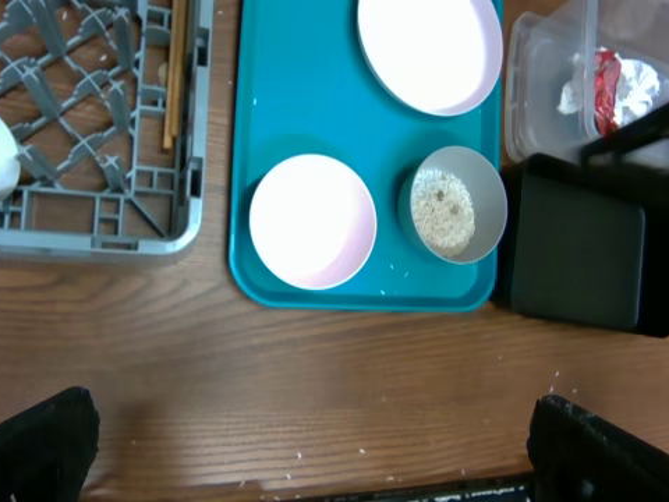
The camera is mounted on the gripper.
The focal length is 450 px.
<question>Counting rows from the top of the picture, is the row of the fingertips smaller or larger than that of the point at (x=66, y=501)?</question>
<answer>smaller</answer>
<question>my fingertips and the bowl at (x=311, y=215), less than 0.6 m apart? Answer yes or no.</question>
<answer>yes</answer>
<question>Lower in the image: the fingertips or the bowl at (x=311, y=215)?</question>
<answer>the fingertips</answer>
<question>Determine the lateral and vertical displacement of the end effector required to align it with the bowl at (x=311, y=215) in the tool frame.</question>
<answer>0.004 m left; 0.087 m down</answer>
